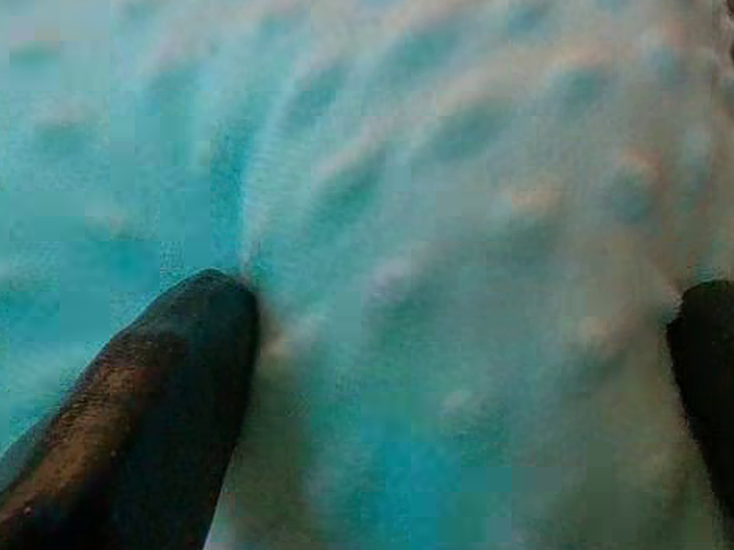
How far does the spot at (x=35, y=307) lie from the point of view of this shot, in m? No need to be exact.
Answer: Looks like 0.10m.
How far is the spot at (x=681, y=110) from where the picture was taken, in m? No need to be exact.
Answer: Looks like 0.10m.
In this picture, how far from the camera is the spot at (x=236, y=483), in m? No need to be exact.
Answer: It's 0.10m away.
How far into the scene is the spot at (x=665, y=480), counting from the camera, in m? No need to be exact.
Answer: 0.08m from the camera.
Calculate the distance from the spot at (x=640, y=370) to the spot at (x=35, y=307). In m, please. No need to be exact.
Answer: It comes to 0.09m.
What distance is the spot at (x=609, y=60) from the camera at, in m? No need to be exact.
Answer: I'd say 0.09m.
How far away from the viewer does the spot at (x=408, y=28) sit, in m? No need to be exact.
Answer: About 0.09m from the camera.
